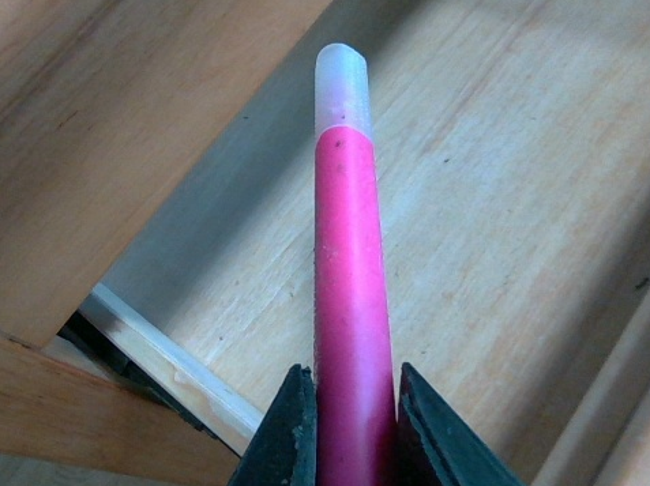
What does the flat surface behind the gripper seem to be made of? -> Pale wood or plywood
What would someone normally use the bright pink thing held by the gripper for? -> It looks like a marker, which is normally used for writing, drawing or colouring.
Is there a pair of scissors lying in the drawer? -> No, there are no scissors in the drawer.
What's the distance from my viewpoint to the pink marker at (349, 290)? Reply in plain English. -> Roughly 106 millimetres from the viewpoint.
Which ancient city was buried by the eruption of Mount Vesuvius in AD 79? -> Pompeii
